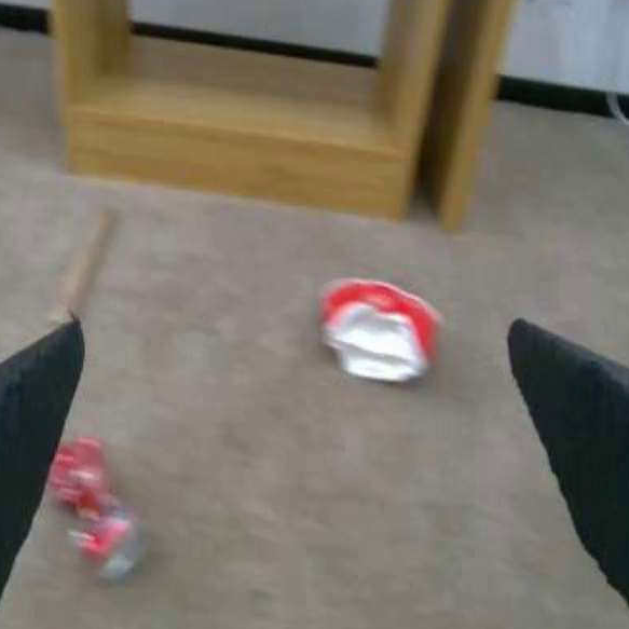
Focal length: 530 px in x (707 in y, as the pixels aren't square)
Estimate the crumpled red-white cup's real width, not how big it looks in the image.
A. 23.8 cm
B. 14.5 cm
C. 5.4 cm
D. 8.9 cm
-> B
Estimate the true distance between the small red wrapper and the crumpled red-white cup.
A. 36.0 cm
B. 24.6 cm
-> A
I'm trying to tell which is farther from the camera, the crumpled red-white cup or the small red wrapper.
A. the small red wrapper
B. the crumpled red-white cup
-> B
